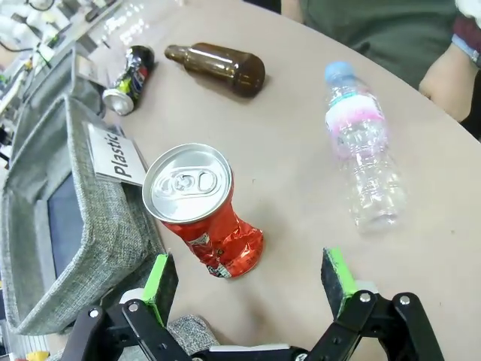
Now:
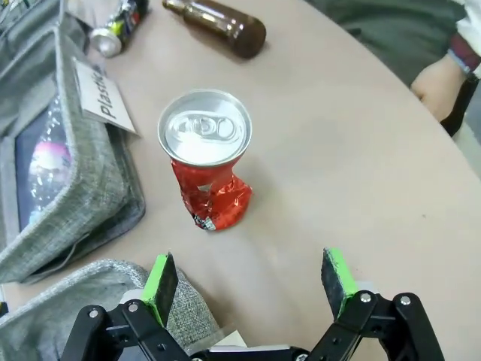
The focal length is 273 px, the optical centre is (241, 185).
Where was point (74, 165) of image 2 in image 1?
[86, 228]
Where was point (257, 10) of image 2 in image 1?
[255, 45]
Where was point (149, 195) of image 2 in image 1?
[169, 246]
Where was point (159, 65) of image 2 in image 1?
[170, 117]
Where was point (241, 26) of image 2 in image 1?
[236, 65]
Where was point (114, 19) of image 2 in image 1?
[122, 78]
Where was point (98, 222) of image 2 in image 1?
[120, 277]
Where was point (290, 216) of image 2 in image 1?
[307, 255]
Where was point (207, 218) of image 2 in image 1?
[220, 266]
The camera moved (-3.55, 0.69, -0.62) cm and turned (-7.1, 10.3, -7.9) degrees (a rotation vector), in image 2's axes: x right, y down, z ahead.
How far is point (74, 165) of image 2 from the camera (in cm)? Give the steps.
In image 1: (86, 228)
Lens distortion: too large to triangulate
Depth by eye ≈ 17.4 cm
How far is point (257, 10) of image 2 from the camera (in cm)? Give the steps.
In image 1: (255, 45)
Lens distortion: too large to triangulate
Depth by eye ≈ 35.3 cm
